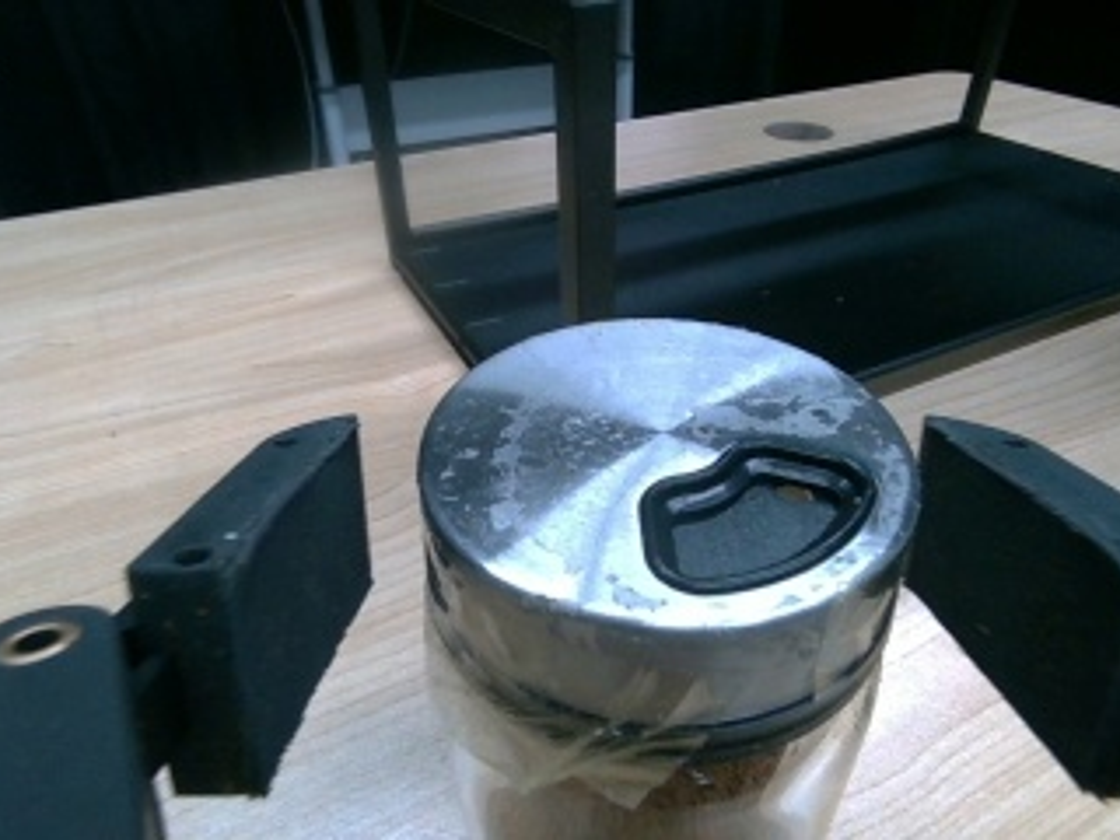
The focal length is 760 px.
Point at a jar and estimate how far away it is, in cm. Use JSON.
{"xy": [666, 474], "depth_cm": 8.2}
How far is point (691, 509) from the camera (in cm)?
7.9
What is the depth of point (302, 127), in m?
1.853
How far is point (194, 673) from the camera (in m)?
0.068
